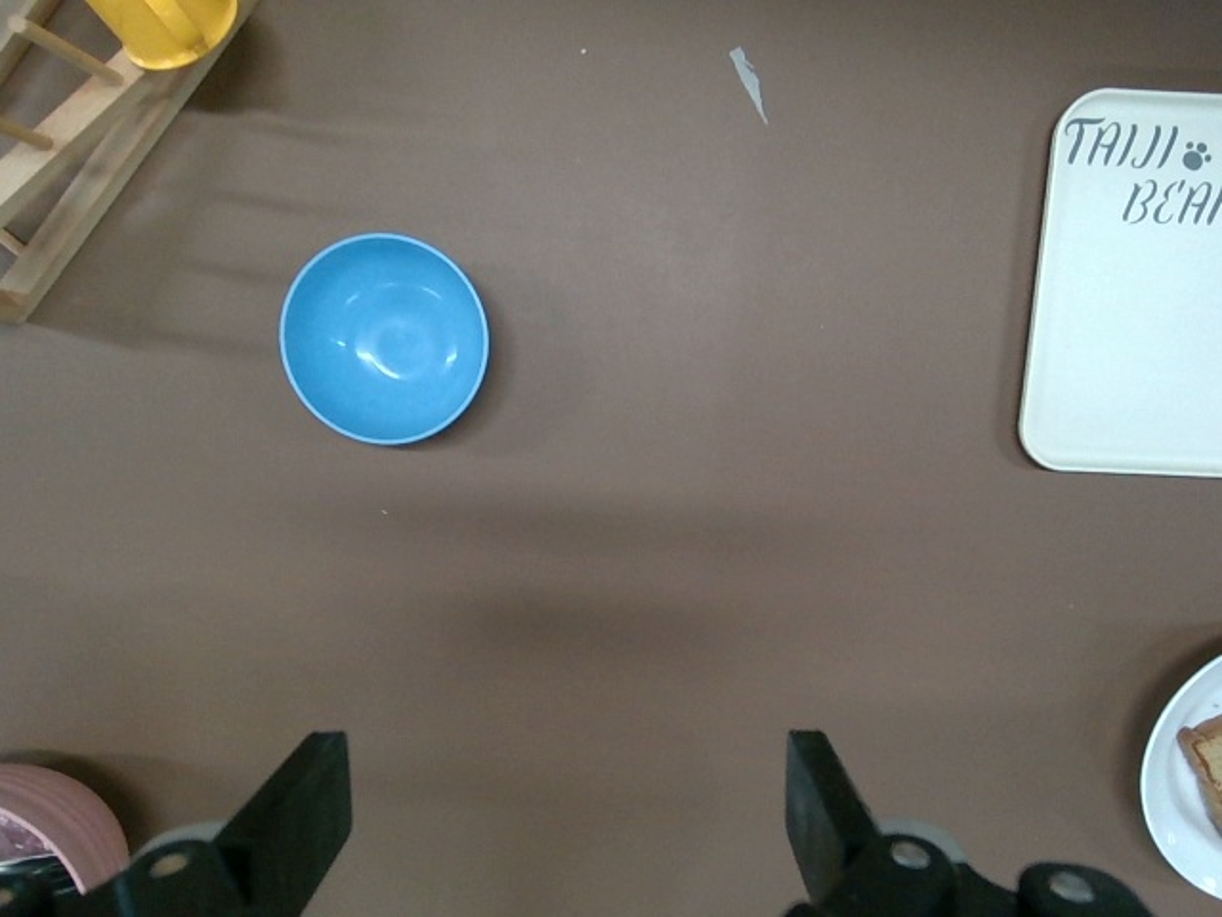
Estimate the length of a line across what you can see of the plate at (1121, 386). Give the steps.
True size ~ 26.9 cm
Opposite edges: (1120, 90), (1120, 472)
Size in pixels = 472 - 90 = 382 px
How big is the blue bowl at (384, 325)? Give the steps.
True size ~ 13.6 cm
Opposite edges: (384, 234), (384, 444)
Size in pixels = 444 - 234 = 210 px
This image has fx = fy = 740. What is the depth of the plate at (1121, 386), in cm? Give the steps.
Depth = focal length * true size / size in pixels = 740 * 26.9 / 382 = 52.1 cm
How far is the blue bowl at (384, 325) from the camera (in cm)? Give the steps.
Depth = focal length * true size / size in pixels = 740 * 13.6 / 210 = 47.9 cm
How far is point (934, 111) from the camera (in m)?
0.509
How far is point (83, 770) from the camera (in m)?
0.565
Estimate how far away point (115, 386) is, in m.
0.525
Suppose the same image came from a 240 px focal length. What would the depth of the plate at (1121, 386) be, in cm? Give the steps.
Depth = focal length * true size / size in pixels = 240 * 26.9 / 382 = 16.9 cm
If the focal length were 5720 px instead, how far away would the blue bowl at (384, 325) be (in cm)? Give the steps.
Depth = focal length * true size / size in pixels = 5720 * 13.6 / 210 = 370.4 cm
